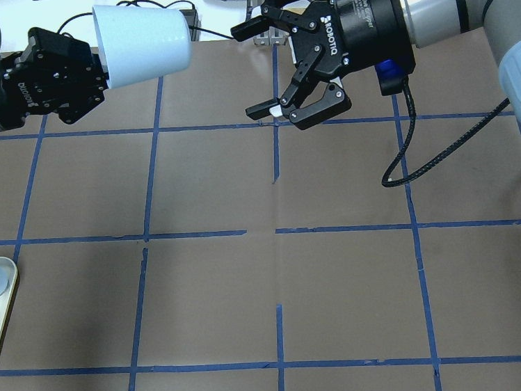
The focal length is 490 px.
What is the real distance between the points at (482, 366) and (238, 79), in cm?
72.6
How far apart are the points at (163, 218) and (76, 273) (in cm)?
18.2
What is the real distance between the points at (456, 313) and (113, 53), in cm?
64.9
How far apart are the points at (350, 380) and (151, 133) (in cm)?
61.3
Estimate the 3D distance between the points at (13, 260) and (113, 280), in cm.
19.2
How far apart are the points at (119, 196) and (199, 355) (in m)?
0.351
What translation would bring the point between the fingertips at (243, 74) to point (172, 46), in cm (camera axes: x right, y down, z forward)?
-6.7, -1.2, -4.7
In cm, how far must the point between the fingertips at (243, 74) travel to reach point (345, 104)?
11.9
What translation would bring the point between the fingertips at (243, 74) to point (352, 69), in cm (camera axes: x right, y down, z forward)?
10.8, 1.1, -5.0
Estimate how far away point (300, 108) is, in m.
0.476
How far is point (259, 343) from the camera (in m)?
0.802
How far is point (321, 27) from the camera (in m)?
0.472
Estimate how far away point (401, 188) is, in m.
0.905
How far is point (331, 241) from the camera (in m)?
0.869
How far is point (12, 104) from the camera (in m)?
0.463
